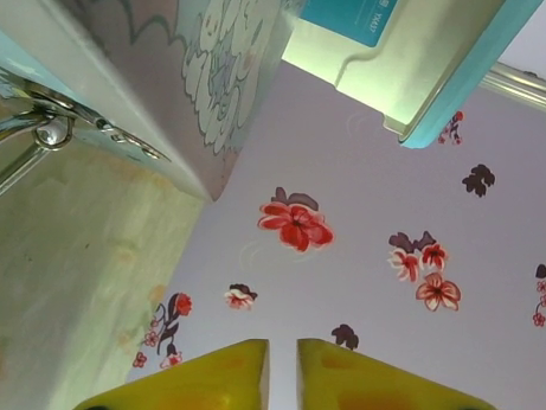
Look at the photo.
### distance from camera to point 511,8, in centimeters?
23.1

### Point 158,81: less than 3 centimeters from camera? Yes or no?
no

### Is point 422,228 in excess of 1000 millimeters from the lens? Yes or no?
no

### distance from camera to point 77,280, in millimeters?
287

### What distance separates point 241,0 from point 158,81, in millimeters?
42

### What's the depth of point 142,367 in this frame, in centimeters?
65.9

